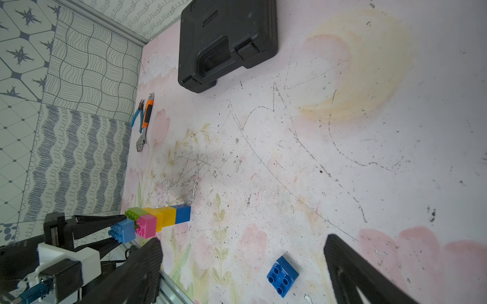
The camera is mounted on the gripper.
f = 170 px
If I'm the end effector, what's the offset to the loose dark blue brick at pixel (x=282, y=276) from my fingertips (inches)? 2.2 inches right, 6.7 inches down, 3.1 inches forward
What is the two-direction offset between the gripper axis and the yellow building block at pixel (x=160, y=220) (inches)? 6.3 inches left, 7.1 inches down
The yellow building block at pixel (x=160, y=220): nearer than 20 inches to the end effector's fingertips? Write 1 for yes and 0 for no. 1
